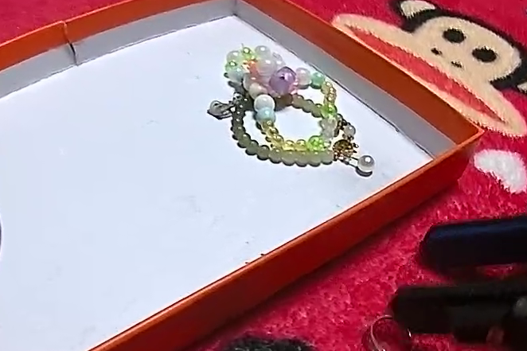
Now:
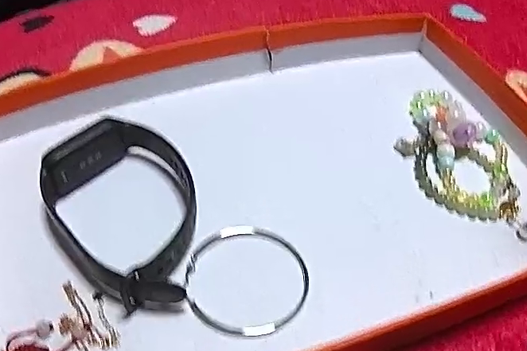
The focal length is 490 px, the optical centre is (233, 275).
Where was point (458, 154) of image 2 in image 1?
[279, 104]
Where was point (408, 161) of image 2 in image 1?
[224, 122]
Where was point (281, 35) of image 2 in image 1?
[80, 24]
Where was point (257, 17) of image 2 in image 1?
[66, 16]
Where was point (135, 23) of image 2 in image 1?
out of view
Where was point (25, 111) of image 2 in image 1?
out of view
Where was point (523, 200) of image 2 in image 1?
[360, 136]
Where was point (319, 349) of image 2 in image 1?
[119, 337]
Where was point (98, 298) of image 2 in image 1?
out of view
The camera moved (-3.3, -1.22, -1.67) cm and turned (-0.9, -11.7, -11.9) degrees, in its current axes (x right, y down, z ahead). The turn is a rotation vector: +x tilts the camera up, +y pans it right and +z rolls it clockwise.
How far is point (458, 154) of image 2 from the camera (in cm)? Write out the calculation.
Same point in image 1: (279, 104)
Lens distortion: too large to triangulate
Estimated depth: about 23.7 cm
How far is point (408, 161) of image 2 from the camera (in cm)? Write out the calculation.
Same point in image 1: (224, 122)
Lens distortion: too large to triangulate
Estimated depth: about 23.4 cm
